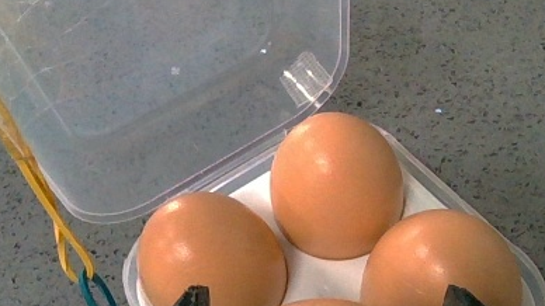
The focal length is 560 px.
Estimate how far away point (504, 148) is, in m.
0.229
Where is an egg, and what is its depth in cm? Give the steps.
Pixel: (204, 239)
Edge pixels: (152, 305), (265, 222)
Apparent size = sqrt((265 - 152)^2 + (305 - 222)^2) = 140 px
Physical size ≈ 4.0 cm
Depth = focal length * physical size / apparent size = 560 * 4.0 / 140 = 16.0 cm
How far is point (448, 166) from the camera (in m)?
0.228
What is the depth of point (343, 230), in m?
0.164
